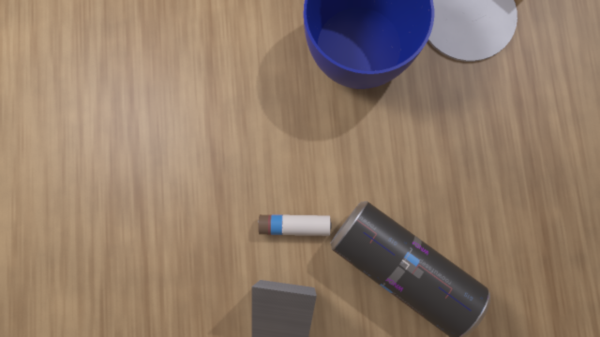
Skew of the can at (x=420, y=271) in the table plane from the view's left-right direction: 36°
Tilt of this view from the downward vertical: 9°
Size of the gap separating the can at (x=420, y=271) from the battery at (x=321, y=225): 4 millimeters
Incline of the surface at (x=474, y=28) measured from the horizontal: 0°
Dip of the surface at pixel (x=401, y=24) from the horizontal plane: 72°
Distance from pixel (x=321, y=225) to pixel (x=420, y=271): 95 millimeters
